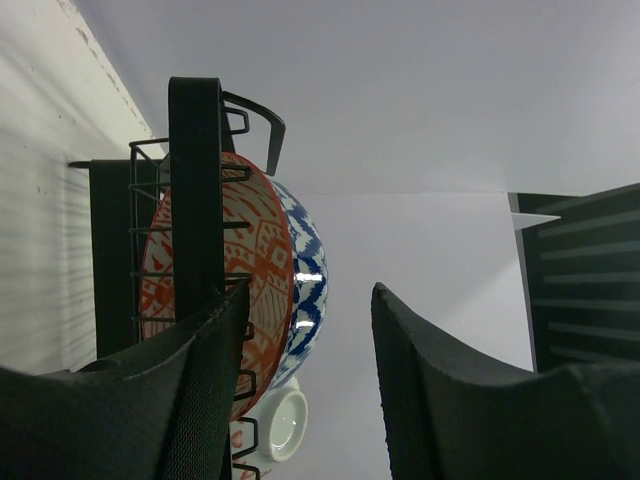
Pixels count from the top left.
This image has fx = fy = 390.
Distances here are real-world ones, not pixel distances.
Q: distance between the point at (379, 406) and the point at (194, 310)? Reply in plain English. The distance separating the point at (379, 406) and the point at (194, 310) is roughly 40.6 in.
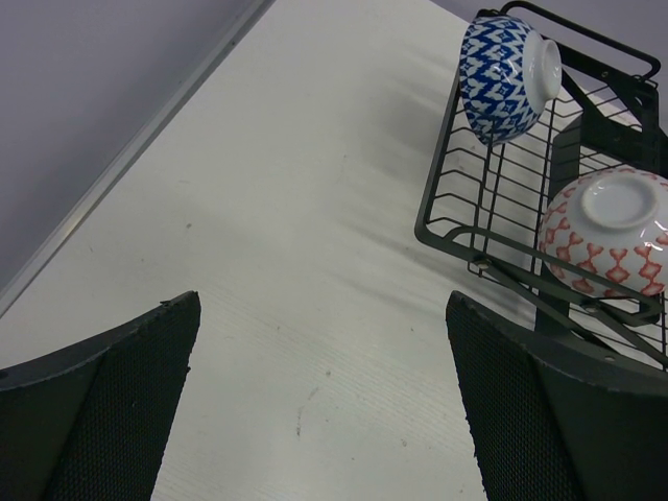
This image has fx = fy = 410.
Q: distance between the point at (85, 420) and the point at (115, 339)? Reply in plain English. The distance separating the point at (85, 420) and the point at (115, 339) is roughly 0.8 in.
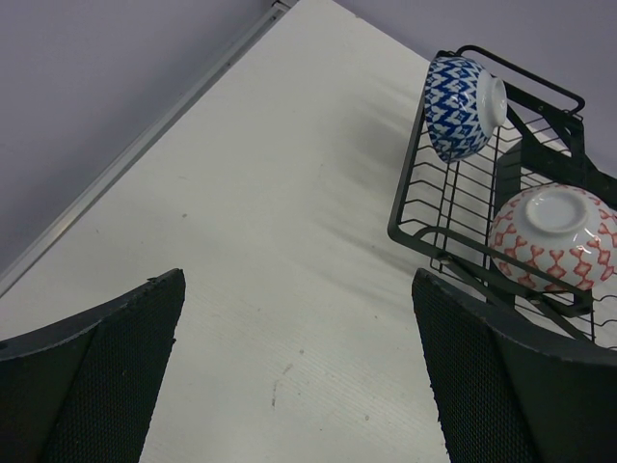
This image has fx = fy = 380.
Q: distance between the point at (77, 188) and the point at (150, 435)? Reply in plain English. The distance separating the point at (77, 188) and the point at (150, 435) is roughly 11.2 in.
